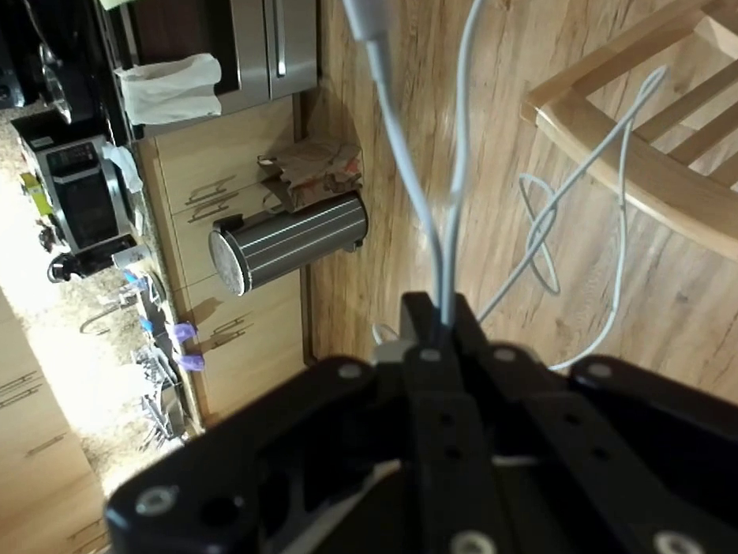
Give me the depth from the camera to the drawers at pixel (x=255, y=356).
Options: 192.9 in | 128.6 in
128.6 in
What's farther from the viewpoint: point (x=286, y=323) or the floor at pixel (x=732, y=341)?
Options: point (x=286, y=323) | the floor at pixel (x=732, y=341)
point (x=286, y=323)
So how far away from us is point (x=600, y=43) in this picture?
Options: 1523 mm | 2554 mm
1523 mm
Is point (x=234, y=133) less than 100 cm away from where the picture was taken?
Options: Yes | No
No
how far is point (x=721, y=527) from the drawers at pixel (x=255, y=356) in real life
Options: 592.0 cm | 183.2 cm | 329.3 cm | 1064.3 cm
329.3 cm
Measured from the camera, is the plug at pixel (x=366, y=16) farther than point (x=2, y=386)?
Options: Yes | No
No
